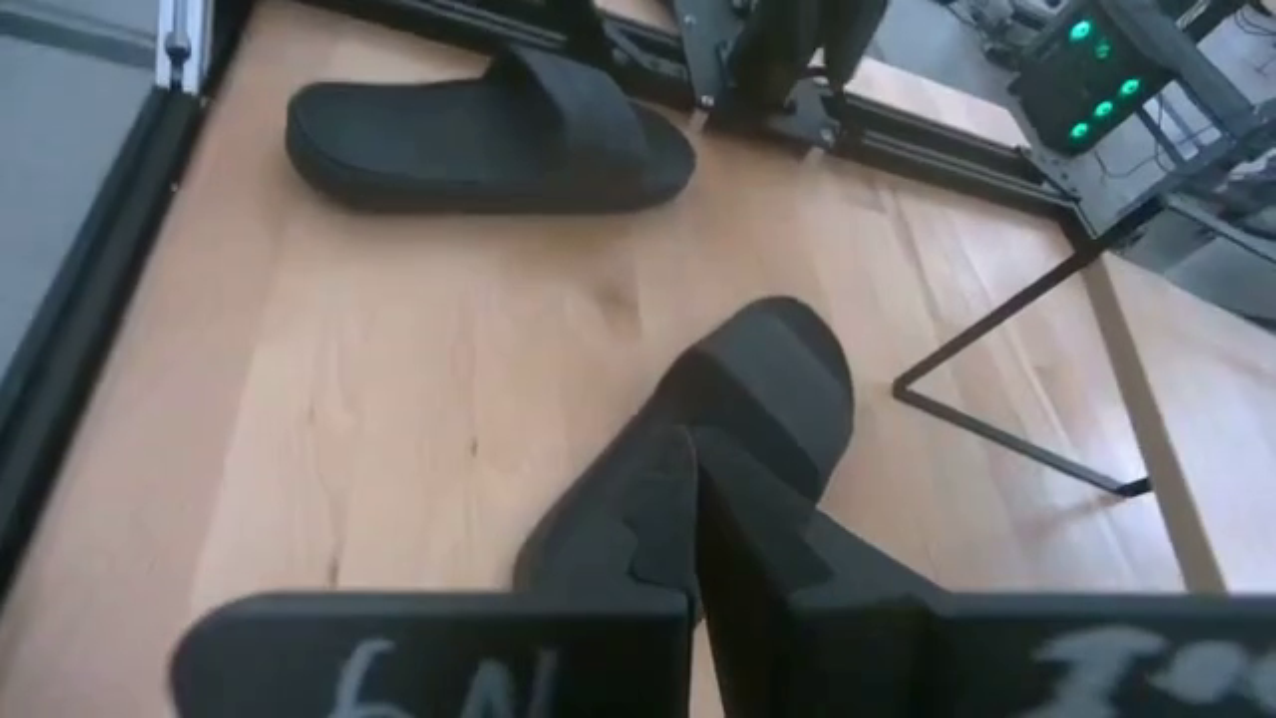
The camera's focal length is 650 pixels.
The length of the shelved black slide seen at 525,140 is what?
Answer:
From one end to the other, the shelved black slide seen at 525,140 is roughly 22.7 cm.
